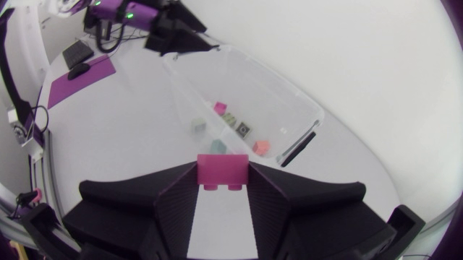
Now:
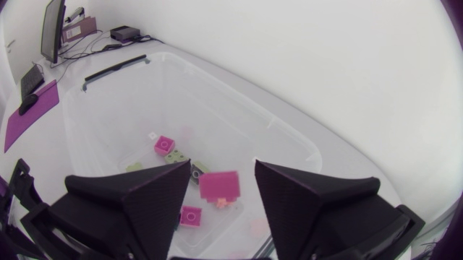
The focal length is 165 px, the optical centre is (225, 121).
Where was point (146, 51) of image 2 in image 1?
hidden
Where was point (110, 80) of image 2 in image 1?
[194, 57]
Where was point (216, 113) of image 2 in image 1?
[264, 88]
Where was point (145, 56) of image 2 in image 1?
[218, 46]
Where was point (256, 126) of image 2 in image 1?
[288, 96]
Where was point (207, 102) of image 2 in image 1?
[259, 80]
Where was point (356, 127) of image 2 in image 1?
[362, 123]
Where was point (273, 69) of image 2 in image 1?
[300, 69]
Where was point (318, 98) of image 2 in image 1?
[333, 95]
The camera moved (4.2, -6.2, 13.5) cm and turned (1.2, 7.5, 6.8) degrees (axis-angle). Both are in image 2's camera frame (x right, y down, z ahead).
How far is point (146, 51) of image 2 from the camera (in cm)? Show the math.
Match in image 1: hidden, so can't triangulate
Depth ≈ 64.3 cm
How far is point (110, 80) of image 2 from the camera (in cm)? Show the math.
Match in image 1: (194, 57)
Lens distortion: too large to triangulate
Depth ≈ 19.2 cm
